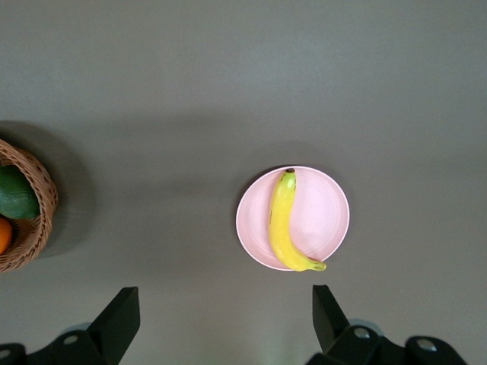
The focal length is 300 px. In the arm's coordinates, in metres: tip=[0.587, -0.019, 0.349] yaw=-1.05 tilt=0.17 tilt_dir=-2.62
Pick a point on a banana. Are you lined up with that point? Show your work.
Banana: at (288, 254)
Going straight down, the gripper lands at: (236, 160)
Gap right in the image: about 0.088 m
Gap up in the image: about -0.160 m
Image right, in the arm's axes = (cos(yaw), sin(yaw)) = (cos(-1.05), sin(-1.05)) = (0.498, -0.867)
Image up, in the arm's axes = (-sin(yaw), cos(yaw)) = (0.867, 0.498)
Move = gap right * image right + gap up * image up = 0.088 * (0.498, -0.867) + (-0.160) * (0.867, 0.498) = (-0.095, -0.156) m
Target = tip + move = (0.587, -0.019) + (-0.095, -0.156) = (0.492, -0.175) m
Length of the move = sqrt((-0.095)^2 + (-0.156)^2) = 0.183 m
Lined up (within 0.02 m)? 0.183 >= 0.02, so no
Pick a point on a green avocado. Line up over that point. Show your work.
Green avocado: at (19, 203)
Going straight down, the gripper lands at: (236, 160)
Gap right in the image: about -0.327 m
Gap up in the image: about -0.047 m
Image right, in the arm's axes = (cos(yaw), sin(yaw)) = (cos(-1.05), sin(-1.05)) = (0.498, -0.867)
Image up, in the arm's axes = (-sin(yaw), cos(yaw)) = (0.867, 0.498)
Move = gap right * image right + gap up * image up = -0.327 * (0.498, -0.867) + (-0.047) * (0.867, 0.498) = (-0.204, 0.260) m
Target = tip + move = (0.587, -0.019) + (-0.204, 0.260) = (0.383, 0.241) m
Length of the move = sqrt((-0.204)^2 + 0.260^2) = 0.330 m
Lined up before the move (within 0.02 m)? 0.330 >= 0.02, so no
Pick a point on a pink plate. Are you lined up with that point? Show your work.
Pink plate: at (320, 216)
Going straight down, the gripper lands at: (236, 160)
Gap right in the image: about 0.148 m
Gap up in the image: about -0.102 m
Image right, in the arm's axes = (cos(yaw), sin(yaw)) = (cos(-1.05), sin(-1.05)) = (0.498, -0.867)
Image up, in the arm's axes = (-sin(yaw), cos(yaw)) = (0.867, 0.498)
Move = gap right * image right + gap up * image up = 0.148 * (0.498, -0.867) + (-0.102) * (0.867, 0.498) = (-0.015, -0.179) m
Target = tip + move = (0.587, -0.019) + (-0.015, -0.179) = (0.572, -0.198) m
Length of the move = sqrt((-0.015)^2 + (-0.179)^2) = 0.180 m
Lined up (within 0.02 m)? 0.180 >= 0.02, so no
